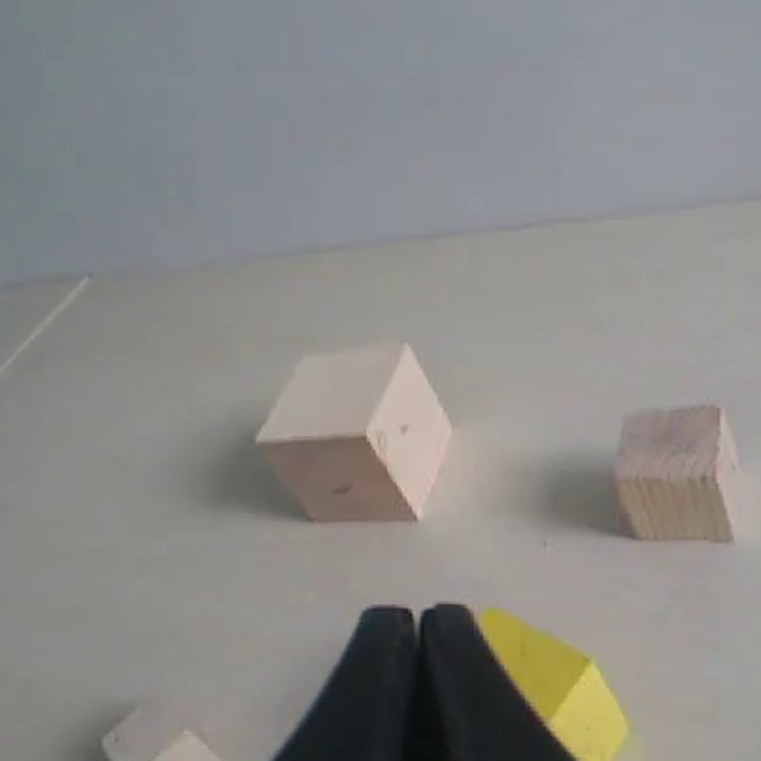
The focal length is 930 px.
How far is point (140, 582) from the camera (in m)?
0.63
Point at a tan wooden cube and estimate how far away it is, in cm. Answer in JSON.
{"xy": [678, 463], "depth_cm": 45.2}
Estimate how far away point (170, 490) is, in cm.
69.2
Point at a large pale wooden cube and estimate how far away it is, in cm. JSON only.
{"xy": [355, 433], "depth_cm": 51.1}
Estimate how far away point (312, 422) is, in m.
0.54
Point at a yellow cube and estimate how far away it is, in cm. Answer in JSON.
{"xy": [561, 680], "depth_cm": 37.7}
